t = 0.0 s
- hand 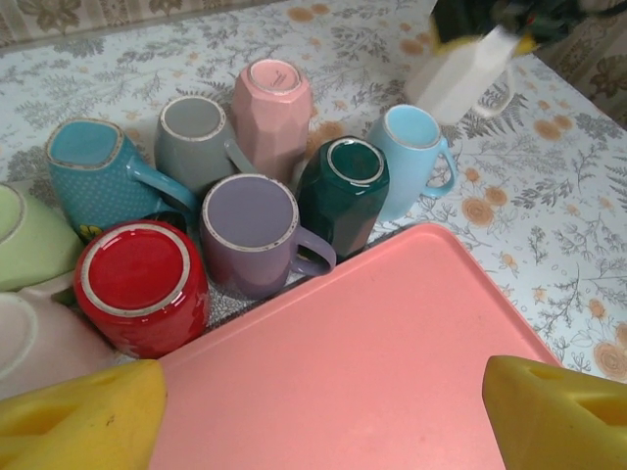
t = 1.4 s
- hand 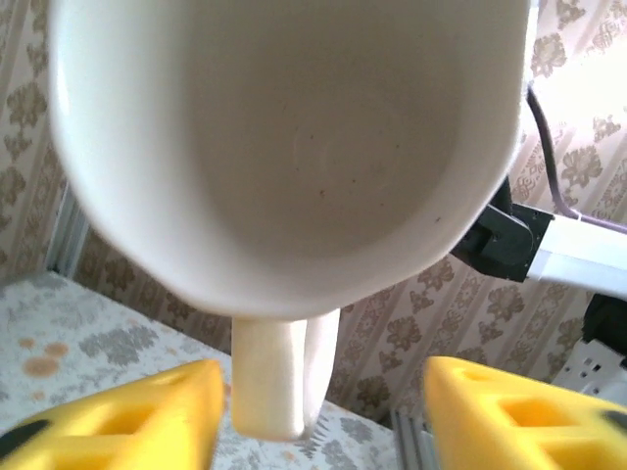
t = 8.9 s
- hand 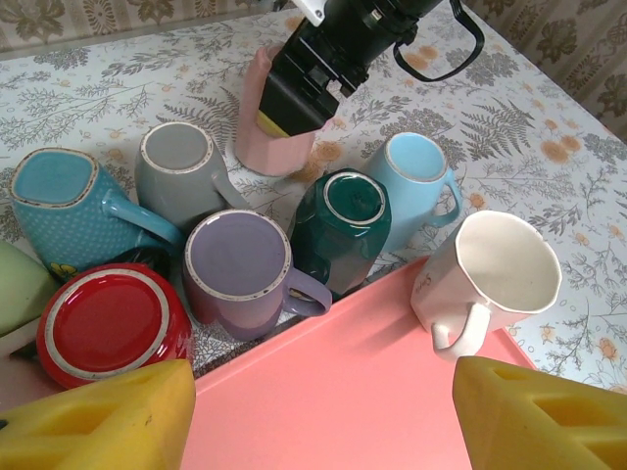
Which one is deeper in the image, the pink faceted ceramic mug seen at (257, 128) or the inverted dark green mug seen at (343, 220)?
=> the pink faceted ceramic mug
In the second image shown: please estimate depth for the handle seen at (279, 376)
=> 75 millimetres
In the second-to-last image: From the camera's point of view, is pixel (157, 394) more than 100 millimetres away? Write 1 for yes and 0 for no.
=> 0
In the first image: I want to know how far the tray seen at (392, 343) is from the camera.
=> 350 millimetres
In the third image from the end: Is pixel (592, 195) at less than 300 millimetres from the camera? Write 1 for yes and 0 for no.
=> 0
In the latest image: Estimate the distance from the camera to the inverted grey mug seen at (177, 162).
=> 279 millimetres
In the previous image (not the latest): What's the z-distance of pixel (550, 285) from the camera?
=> 679 millimetres
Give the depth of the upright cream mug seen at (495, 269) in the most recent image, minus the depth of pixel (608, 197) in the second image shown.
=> -326 millimetres
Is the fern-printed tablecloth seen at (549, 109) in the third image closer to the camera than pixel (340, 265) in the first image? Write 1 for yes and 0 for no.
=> 0
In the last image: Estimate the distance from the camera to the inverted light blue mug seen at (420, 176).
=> 316 millimetres
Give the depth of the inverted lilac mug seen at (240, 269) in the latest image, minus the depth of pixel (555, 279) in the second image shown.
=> -47 millimetres
